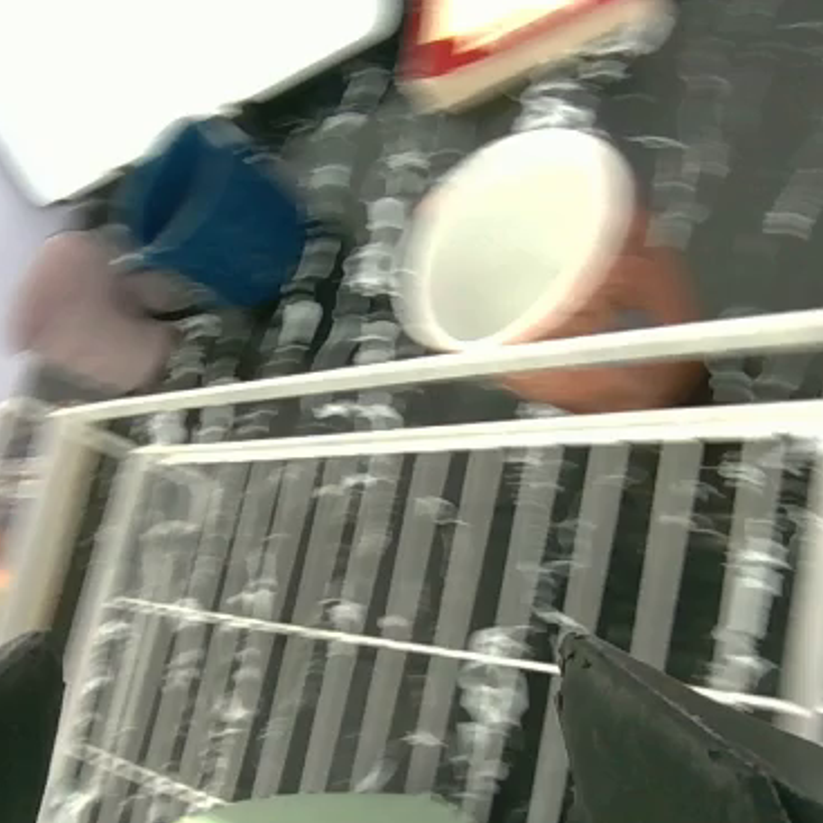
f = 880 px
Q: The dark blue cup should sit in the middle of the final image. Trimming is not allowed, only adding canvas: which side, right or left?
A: Left
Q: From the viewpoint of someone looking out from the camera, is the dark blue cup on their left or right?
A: Left
